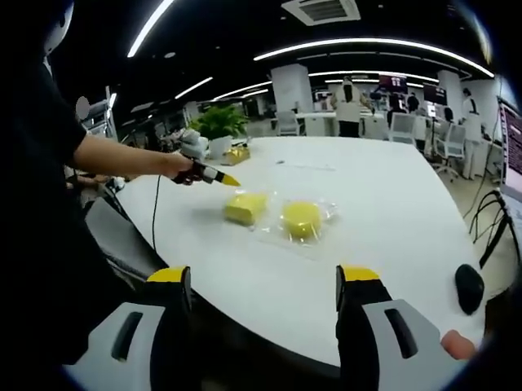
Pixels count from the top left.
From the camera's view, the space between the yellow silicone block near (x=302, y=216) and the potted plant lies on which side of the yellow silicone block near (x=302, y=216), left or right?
left
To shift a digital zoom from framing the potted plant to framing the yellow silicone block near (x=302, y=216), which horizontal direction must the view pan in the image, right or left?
right
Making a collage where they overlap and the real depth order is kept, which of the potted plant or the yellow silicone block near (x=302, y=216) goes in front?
the yellow silicone block
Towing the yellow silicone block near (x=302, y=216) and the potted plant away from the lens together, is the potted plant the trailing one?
no
